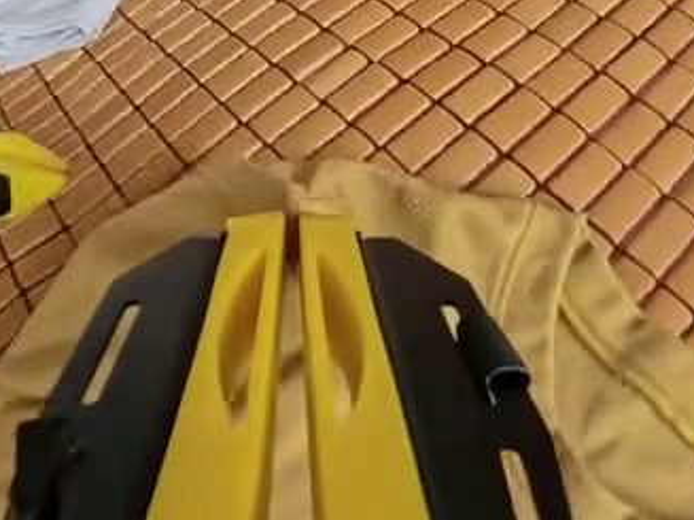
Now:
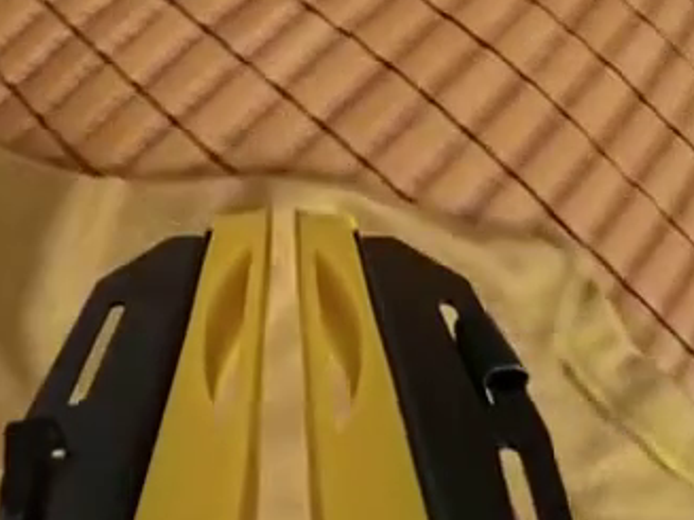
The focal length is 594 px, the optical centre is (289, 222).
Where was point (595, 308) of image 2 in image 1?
[594, 268]
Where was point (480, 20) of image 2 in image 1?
[495, 51]
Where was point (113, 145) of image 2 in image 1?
[197, 145]
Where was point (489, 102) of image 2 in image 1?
[497, 109]
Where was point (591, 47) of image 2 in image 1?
[595, 65]
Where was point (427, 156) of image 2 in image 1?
[439, 148]
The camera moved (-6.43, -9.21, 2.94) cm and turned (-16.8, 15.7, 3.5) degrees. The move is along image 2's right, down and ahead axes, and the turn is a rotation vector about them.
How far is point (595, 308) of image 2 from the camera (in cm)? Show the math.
Match in image 1: (594, 268)
Lens distortion: too large to triangulate
Depth by eye ≈ 22.3 cm
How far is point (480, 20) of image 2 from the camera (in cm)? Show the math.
Match in image 1: (495, 51)
Lens distortion: too large to triangulate
Depth by eye ≈ 25.0 cm
